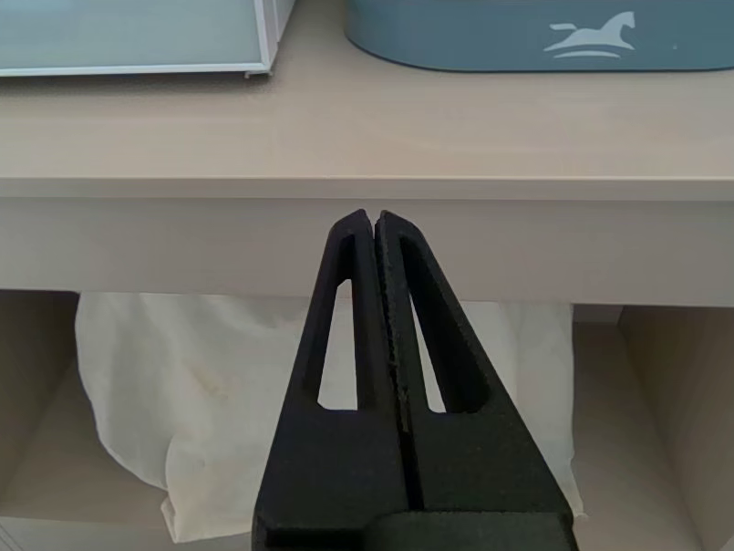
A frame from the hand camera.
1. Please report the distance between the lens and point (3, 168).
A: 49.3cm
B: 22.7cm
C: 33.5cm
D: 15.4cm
C
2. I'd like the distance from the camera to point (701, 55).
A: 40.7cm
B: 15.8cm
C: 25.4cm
A
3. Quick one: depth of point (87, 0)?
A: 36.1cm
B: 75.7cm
A
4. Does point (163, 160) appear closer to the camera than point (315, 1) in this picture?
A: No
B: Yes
B
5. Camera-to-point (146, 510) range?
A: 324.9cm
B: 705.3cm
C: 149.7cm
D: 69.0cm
D
